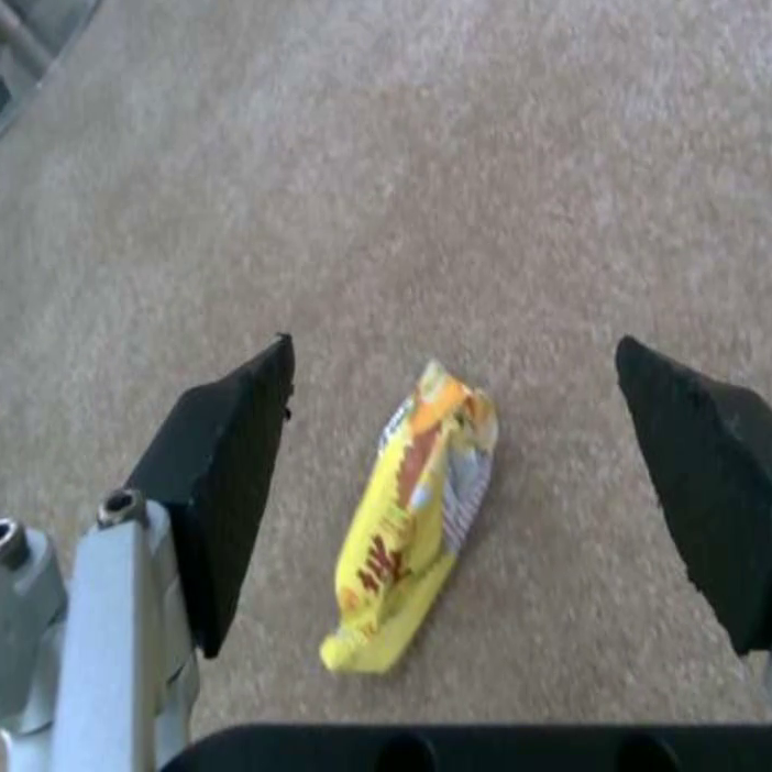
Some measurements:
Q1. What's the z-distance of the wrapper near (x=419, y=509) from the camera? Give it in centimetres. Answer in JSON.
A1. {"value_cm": 20.8}

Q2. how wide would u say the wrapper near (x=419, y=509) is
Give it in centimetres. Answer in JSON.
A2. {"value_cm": 4.9}

